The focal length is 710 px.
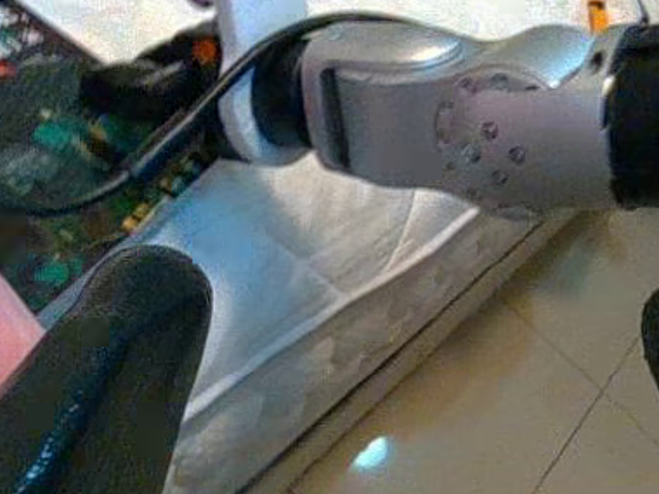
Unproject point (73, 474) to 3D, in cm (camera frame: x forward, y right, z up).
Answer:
(6.4, -2.3, -2.0)

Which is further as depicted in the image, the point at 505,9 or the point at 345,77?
the point at 505,9

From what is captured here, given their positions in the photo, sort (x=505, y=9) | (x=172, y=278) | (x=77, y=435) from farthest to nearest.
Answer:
1. (x=505, y=9)
2. (x=172, y=278)
3. (x=77, y=435)

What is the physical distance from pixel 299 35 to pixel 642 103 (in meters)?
0.127

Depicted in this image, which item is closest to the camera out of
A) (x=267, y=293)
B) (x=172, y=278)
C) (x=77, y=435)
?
(x=77, y=435)

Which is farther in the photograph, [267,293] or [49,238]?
[267,293]

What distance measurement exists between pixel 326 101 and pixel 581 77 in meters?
0.090

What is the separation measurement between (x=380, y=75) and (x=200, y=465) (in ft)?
0.847

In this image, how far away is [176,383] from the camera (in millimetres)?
90

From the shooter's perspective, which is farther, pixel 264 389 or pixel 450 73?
pixel 264 389

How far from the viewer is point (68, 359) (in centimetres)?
7.2

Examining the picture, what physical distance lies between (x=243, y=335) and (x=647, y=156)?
8.78 inches

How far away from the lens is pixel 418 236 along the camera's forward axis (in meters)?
0.429

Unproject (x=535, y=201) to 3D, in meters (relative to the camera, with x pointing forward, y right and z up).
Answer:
(0.217, 0.064, 0.014)

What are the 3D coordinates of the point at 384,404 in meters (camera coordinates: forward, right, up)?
(0.991, 0.077, -0.222)

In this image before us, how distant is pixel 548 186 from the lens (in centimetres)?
20.9

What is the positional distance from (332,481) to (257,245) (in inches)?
24.57

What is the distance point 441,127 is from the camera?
0.732 feet

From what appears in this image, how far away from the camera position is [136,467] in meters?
0.079

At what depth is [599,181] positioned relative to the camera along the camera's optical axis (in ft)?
0.651

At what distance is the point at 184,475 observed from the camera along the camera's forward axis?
38.9cm

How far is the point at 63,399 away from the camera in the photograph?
0.218ft

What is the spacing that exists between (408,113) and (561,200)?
2.23 inches
